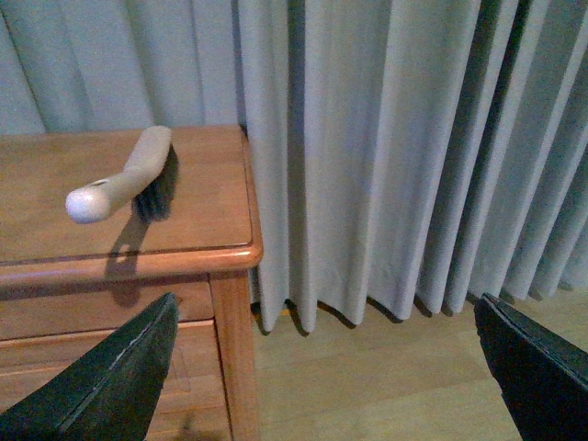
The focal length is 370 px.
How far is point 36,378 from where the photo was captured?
15.62 inches

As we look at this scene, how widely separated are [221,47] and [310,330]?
667mm

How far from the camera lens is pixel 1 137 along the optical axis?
2.041 feet

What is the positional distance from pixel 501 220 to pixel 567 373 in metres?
0.918

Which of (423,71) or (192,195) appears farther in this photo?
(423,71)

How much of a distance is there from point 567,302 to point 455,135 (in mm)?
681

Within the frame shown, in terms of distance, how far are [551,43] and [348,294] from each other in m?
0.654

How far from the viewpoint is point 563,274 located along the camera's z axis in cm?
103.3

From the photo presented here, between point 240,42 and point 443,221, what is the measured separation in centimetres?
56.3

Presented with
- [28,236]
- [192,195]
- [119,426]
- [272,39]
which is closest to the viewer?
[119,426]

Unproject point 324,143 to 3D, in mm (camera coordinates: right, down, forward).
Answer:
(58, -153, 691)

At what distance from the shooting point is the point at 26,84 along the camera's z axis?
1.933 ft

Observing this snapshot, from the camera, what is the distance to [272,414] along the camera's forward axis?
75.9 centimetres

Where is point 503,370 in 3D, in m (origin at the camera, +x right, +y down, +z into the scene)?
(0.051, 0.036, 0.089)

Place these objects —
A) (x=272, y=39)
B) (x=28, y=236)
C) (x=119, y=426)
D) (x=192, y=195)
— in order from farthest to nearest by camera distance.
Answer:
(x=272, y=39) > (x=192, y=195) > (x=28, y=236) > (x=119, y=426)

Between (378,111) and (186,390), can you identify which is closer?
(186,390)

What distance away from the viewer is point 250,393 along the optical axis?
0.470 m

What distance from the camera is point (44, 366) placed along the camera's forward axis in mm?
389

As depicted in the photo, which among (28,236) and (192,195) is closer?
(28,236)

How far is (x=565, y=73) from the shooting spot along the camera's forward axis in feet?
2.208

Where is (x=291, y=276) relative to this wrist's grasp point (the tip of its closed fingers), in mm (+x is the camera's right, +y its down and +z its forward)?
(-14, 104, 808)

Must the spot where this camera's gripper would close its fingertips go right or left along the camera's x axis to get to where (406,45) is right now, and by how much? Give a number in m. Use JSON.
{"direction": "right", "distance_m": 0.183}

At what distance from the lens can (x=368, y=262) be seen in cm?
83.4

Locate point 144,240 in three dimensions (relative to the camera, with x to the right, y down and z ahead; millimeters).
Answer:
(-145, 15, 355)

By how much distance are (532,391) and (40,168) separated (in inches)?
23.74

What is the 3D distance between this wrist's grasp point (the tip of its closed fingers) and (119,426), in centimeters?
5.4

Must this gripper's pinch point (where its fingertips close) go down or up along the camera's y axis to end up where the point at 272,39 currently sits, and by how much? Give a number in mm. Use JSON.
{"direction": "up", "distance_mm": 326}
